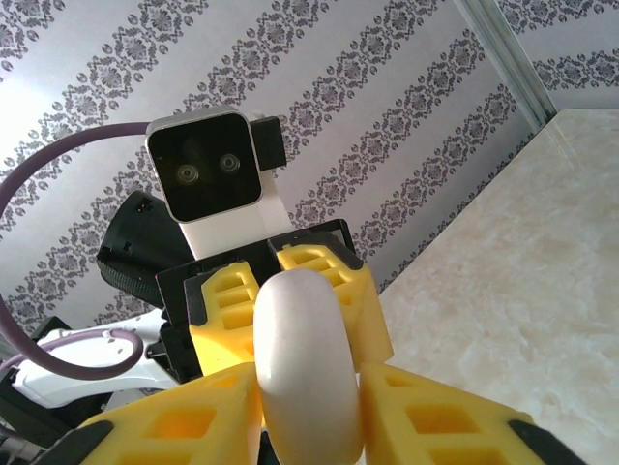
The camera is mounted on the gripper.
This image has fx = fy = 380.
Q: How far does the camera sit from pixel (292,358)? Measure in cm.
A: 7.4 centimetres.
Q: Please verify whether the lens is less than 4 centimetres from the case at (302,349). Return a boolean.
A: False
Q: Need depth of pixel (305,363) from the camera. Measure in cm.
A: 7.4 centimetres.
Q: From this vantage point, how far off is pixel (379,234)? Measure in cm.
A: 80.6 centimetres.
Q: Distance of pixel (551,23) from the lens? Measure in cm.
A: 62.3 centimetres.
